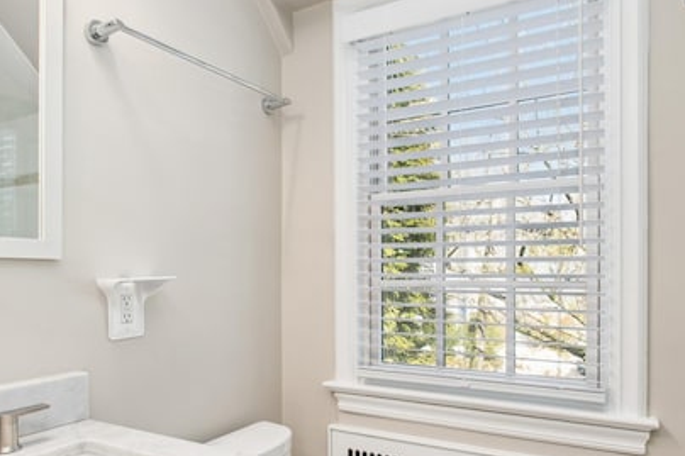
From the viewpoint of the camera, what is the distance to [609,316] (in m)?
1.38

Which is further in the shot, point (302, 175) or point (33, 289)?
point (302, 175)

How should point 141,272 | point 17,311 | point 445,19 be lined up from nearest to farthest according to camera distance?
point 17,311, point 141,272, point 445,19

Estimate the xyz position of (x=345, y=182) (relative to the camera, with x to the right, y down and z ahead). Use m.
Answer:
(0.01, -0.15, 1.77)

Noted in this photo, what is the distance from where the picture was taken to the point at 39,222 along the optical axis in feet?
3.60

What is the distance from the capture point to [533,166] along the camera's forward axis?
151 cm

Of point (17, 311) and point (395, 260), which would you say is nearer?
point (17, 311)

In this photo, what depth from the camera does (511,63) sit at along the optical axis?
60.2 inches

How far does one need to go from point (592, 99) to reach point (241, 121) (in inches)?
40.9

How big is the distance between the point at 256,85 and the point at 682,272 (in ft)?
4.49

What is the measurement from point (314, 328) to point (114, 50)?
1.04m

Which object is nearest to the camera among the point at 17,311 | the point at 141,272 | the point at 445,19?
the point at 17,311

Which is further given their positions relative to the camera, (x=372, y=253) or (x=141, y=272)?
(x=372, y=253)

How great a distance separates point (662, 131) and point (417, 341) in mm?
898

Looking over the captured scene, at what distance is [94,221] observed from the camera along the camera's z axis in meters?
1.22

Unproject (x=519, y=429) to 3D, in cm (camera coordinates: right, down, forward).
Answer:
(51, 58, 145)

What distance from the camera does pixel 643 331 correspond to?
1337mm

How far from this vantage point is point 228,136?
5.41ft

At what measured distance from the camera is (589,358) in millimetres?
1411

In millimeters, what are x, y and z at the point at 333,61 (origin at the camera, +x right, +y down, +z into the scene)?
(-32, -562, 1813)

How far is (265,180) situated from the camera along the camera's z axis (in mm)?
1809

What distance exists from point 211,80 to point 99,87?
403 millimetres

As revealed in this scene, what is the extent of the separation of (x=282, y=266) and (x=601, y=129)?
1.10m
